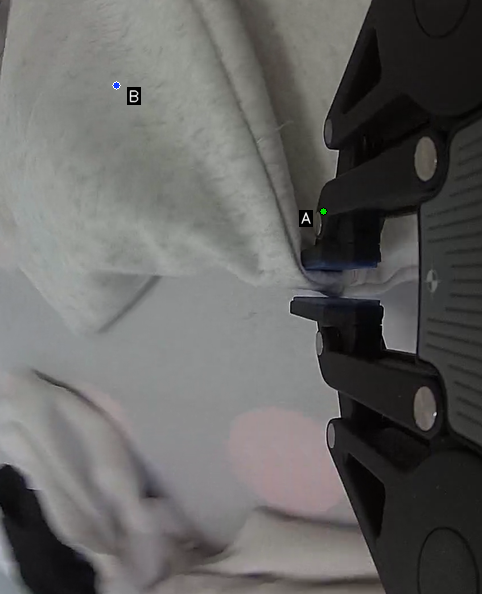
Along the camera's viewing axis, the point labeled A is 10.6cm out.
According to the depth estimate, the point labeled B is 16.8cm from the camera.
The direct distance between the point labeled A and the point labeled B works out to 12.1cm.
